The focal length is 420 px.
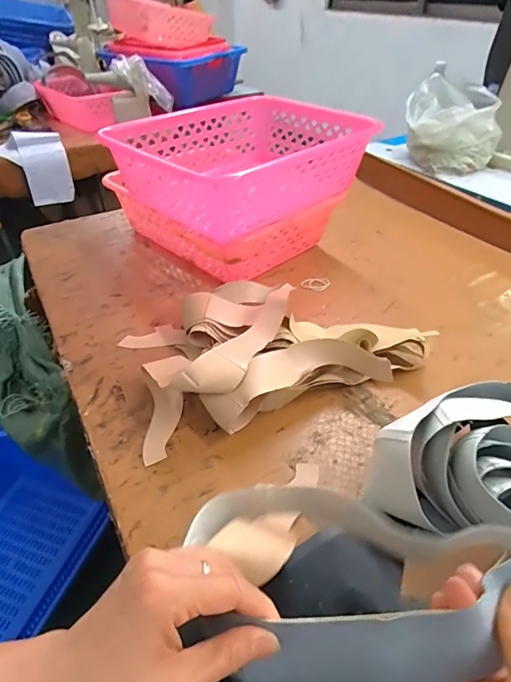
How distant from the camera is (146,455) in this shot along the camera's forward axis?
1.634ft

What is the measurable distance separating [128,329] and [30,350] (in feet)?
0.60

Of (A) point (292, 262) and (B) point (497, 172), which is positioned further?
(B) point (497, 172)

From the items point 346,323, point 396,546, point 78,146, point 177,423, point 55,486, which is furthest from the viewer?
point 78,146

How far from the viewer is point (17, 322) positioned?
72.9 centimetres

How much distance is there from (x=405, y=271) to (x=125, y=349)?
1.765ft

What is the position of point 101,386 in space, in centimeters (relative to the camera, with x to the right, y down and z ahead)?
(-21.5, 6.3, 58.5)

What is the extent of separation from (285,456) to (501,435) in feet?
0.75

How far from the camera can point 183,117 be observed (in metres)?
0.78

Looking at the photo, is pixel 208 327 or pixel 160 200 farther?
pixel 160 200

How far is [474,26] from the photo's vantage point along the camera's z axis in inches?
86.78

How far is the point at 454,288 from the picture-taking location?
0.77 m

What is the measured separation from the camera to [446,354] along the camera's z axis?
2.036 ft

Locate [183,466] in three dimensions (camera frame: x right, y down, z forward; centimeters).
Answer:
(-8.4, 14.7, 48.9)

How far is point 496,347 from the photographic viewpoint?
0.64m

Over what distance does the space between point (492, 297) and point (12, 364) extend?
0.95 meters

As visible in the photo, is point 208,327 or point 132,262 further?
point 132,262

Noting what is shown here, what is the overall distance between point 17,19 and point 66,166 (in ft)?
3.70

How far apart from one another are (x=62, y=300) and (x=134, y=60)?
0.93 metres

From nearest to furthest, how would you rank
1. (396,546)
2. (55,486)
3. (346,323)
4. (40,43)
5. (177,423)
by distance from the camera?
1. (396,546)
2. (177,423)
3. (346,323)
4. (55,486)
5. (40,43)

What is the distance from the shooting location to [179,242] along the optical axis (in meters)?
0.83

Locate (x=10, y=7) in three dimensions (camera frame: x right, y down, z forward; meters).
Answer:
(-1.054, -1.435, 1.803)

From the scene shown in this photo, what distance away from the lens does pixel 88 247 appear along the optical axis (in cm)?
87.9
